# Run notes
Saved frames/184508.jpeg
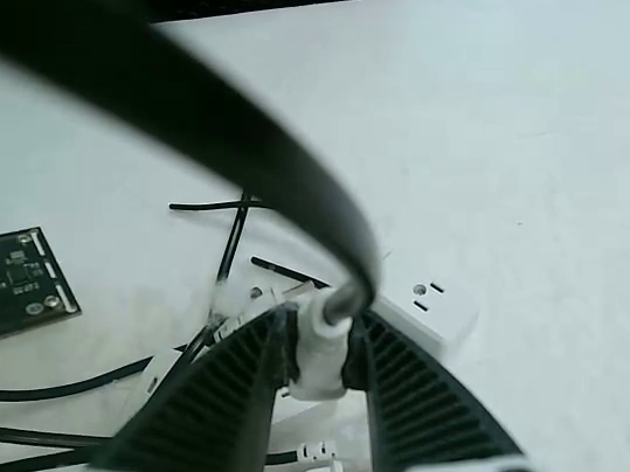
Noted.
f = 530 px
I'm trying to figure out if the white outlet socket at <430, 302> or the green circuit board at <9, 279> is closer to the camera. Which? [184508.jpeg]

The white outlet socket.

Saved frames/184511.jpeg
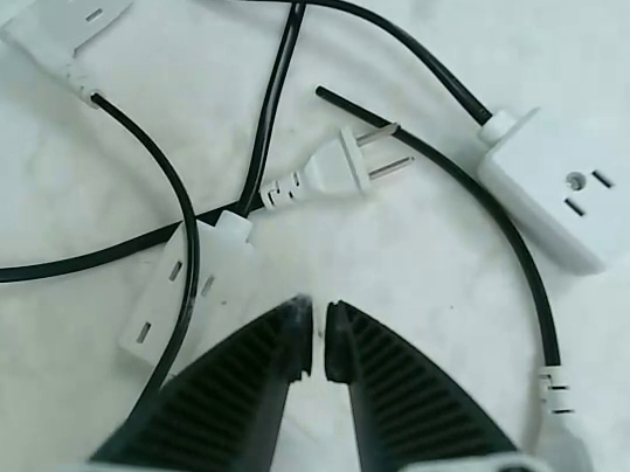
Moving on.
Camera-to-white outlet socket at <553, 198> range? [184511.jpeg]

15.1 centimeters.

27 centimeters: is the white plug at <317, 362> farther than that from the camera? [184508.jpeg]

No.

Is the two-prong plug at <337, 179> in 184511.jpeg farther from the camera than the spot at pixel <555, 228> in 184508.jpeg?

No.

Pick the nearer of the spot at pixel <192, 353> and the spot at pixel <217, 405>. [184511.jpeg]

The spot at pixel <217, 405>.

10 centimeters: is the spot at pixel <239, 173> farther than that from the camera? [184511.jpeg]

Yes.

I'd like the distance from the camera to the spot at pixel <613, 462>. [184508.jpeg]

19.2 centimeters.

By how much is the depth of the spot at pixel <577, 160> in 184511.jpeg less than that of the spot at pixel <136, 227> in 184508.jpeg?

15.5 centimeters.

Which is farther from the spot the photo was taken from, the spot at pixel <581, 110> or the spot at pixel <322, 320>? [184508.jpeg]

The spot at pixel <581, 110>.

